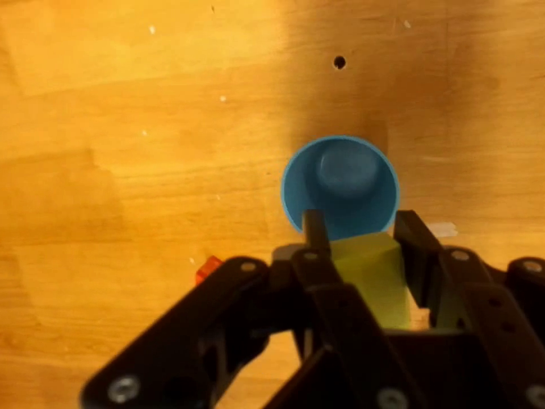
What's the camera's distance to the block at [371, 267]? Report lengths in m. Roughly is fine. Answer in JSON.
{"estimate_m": 0.15}
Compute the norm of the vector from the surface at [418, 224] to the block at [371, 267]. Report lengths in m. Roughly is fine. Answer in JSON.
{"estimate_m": 0.02}
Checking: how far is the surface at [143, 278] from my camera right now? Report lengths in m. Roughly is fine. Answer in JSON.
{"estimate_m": 0.44}
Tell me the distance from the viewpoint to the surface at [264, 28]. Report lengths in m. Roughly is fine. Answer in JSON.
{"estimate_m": 0.33}
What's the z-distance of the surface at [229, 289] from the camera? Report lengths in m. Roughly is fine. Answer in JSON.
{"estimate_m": 0.11}
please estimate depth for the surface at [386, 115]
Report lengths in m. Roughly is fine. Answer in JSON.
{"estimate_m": 0.32}
